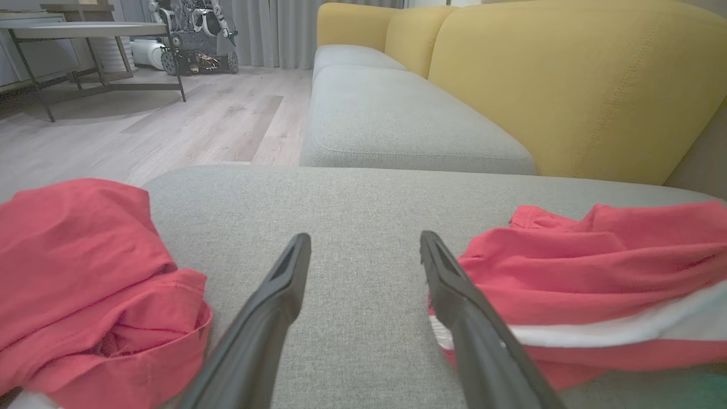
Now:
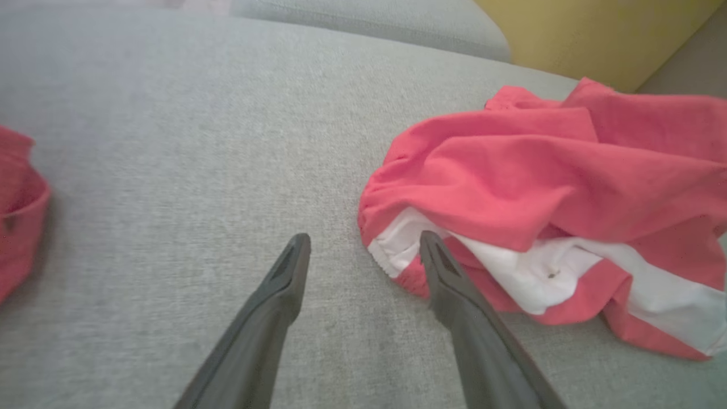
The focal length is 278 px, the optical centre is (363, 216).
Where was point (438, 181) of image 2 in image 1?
hidden
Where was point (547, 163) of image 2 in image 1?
[542, 283]
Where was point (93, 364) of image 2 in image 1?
out of view
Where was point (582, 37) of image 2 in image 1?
[596, 143]
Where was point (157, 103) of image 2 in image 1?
[268, 243]
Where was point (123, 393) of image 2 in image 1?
out of view
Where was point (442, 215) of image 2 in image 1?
hidden
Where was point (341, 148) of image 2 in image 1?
[393, 269]
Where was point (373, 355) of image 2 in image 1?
out of view
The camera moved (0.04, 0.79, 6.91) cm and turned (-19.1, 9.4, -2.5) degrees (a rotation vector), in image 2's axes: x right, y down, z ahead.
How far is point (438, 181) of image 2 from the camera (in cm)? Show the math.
Match in image 1: hidden, so can't triangulate
Depth by eye ≈ 12.9 cm
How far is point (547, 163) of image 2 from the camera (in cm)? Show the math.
Match in image 1: (542, 283)
Lens distortion: small
With the camera's turn undone = (542, 283) rotated by (19.1, -9.4, 2.5) degrees = (479, 193)
Parallax in x = 479 - 547 = -68 px
Pixels from centre = 479 - 363 = 116 px
Depth = (focal length * move right - pixels from centre * move ahead) / parallax = (278 * 0.04 - 116 * 6.91) / (-68) = (11.12 - 801.56) / (-68) = -790.44 / (-68) = 11.6 cm
